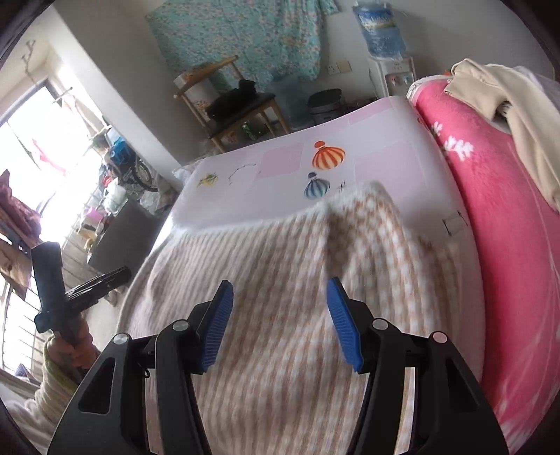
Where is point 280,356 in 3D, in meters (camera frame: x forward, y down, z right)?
(0.148, 0.096, 0.003)

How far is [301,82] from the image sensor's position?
4.143 ft

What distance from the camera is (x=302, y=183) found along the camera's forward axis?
0.346 metres

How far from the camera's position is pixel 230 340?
0.170 metres

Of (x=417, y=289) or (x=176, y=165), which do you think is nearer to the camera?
(x=417, y=289)

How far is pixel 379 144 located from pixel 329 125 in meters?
0.156

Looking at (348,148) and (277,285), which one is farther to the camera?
(348,148)

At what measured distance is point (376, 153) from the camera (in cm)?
28.1

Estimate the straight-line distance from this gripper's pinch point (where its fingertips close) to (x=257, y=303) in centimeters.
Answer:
6.0

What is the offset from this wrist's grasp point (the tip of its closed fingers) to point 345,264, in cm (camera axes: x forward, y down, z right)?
(3.9, -1.0, 5.4)

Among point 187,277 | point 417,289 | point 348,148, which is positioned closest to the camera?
point 417,289

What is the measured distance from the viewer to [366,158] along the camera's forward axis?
0.292m

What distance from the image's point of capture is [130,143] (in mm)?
1293

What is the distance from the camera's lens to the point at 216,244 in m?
0.251

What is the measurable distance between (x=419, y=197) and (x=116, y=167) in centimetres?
201.7

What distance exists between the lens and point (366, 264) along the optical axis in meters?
0.159

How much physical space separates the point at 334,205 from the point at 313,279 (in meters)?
0.078

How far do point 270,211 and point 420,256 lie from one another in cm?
24.3

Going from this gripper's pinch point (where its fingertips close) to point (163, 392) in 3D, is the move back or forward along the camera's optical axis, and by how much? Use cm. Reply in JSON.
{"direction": "back", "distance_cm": 8.9}

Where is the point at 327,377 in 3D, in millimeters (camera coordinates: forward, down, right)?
(126, 104, 36)

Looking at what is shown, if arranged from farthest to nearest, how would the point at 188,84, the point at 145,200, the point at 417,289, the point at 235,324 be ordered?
the point at 145,200 > the point at 188,84 > the point at 235,324 > the point at 417,289

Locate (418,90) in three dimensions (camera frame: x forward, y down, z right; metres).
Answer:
(0.288, -0.279, 0.278)

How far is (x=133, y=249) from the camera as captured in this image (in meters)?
1.278

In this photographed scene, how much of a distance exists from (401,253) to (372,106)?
334mm

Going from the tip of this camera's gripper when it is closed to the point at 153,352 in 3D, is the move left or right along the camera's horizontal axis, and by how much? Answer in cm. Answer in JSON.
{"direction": "left", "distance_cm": 4.7}

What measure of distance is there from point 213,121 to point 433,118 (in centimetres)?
113.3

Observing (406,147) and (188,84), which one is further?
(188,84)
